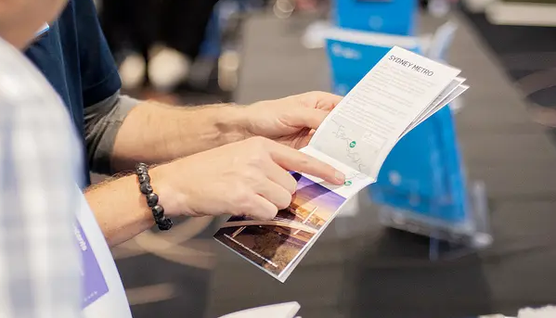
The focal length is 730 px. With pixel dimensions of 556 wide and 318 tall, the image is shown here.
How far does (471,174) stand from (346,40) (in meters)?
0.41

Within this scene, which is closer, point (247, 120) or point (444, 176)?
point (247, 120)

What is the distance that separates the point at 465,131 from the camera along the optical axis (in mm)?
1737

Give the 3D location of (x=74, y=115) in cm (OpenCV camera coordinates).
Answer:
(-31, -7, 109)

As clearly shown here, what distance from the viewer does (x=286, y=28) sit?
2.68 meters

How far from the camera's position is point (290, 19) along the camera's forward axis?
280cm

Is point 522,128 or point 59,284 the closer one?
point 59,284

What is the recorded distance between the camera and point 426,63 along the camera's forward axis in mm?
958

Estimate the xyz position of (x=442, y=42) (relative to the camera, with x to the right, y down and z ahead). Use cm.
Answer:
(33, -24, 149)

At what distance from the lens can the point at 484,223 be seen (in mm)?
1312

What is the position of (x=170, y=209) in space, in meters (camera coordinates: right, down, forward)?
(-0.14, 0.06, 0.91)

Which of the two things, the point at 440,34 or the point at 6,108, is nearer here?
the point at 6,108

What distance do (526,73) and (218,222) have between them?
2.04 meters

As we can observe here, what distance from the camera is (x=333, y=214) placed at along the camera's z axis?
2.79 feet

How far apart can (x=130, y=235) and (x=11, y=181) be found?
1.76ft

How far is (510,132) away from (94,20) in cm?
102

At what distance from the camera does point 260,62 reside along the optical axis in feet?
7.40

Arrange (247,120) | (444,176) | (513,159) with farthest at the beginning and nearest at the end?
(513,159) → (444,176) → (247,120)

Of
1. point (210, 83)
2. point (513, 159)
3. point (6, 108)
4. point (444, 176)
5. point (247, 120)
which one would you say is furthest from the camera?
point (210, 83)

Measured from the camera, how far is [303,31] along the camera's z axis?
8.61ft

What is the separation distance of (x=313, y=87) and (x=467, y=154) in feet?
1.75

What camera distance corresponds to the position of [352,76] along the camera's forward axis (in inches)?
54.5

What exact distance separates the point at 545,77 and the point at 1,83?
3.62m
